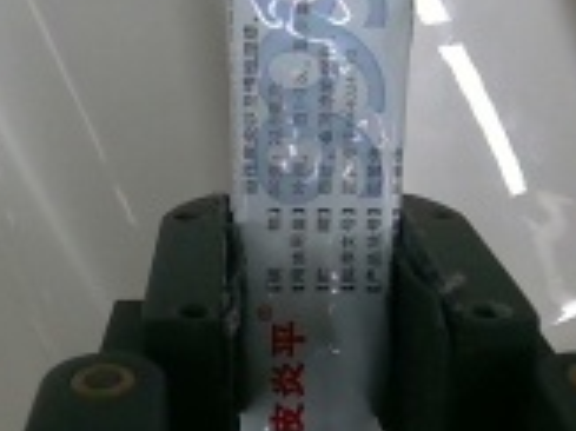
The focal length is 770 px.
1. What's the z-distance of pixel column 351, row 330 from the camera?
0.093 m
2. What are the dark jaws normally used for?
Gripping and holding objects
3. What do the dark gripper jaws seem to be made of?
Dark plastic
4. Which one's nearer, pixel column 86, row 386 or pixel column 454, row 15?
pixel column 86, row 386
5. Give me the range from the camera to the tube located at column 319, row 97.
0.086 m
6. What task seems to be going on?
The gripper is grasping or holding a pale printed package with red Chinese characters.
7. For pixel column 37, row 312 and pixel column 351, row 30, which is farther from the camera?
pixel column 37, row 312
